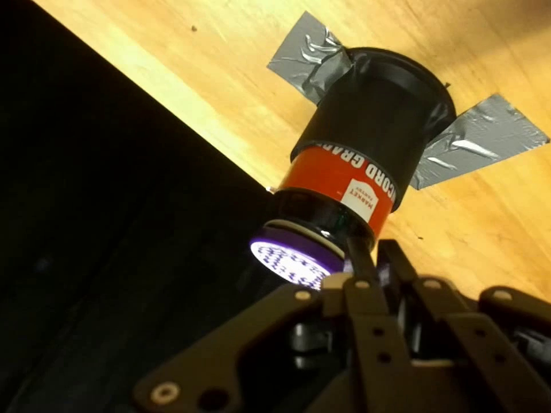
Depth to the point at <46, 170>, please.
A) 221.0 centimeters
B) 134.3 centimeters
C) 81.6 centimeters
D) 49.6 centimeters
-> C
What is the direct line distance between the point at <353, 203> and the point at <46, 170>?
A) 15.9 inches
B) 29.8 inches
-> B
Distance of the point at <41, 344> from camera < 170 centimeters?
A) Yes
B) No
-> A
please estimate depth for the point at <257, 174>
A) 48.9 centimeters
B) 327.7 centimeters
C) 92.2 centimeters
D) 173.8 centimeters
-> A
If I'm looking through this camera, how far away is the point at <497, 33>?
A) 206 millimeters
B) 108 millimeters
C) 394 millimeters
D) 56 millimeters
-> A
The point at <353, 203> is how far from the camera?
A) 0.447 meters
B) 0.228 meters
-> B
